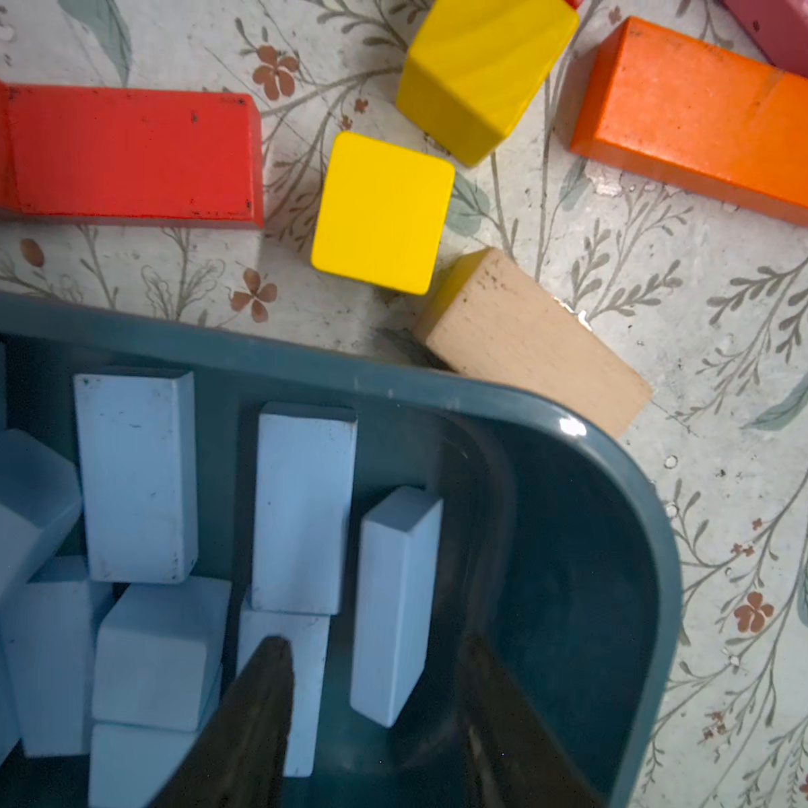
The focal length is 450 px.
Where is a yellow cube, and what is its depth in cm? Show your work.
Position in the image: (388, 186)
Edges: (322, 198), (442, 228)
Size in pixels = sqrt((442 - 322)**2 + (228 - 198)**2) = 124 px
Real size ~ 2.8 cm
Depth = focal length * real size / size in pixels = 450 * 2.8 / 124 = 10.2 cm
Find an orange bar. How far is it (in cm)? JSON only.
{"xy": [693, 116], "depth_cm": 12.0}
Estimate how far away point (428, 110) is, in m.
0.11
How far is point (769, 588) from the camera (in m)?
0.17
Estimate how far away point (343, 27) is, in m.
0.12
